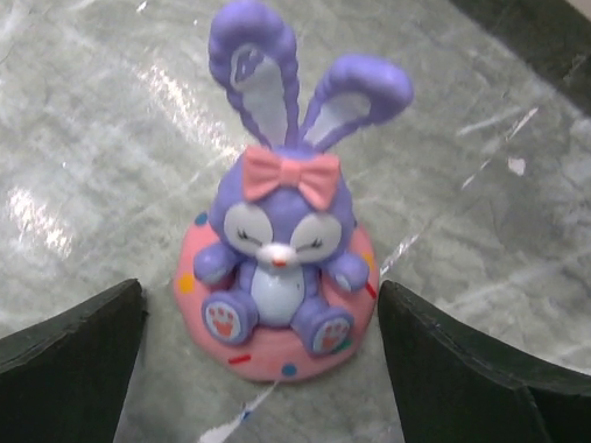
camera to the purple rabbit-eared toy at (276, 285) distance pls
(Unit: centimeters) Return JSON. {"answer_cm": 12.4}
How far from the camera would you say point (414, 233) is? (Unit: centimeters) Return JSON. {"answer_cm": 15.7}
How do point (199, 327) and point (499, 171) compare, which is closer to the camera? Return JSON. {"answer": "point (199, 327)"}
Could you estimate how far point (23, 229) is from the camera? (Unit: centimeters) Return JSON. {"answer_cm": 15.1}
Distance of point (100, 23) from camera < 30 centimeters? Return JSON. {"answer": true}
